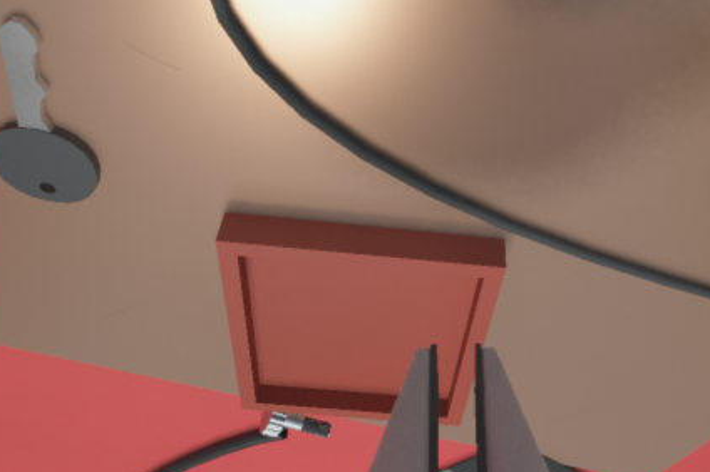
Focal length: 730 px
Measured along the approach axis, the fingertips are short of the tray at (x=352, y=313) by 2.7 inches.
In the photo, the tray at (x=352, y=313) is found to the left of the gripper.
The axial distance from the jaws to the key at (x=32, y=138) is 2.7 inches.
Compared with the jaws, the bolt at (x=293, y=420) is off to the left.
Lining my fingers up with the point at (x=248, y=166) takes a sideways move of 2.0 inches to the left.
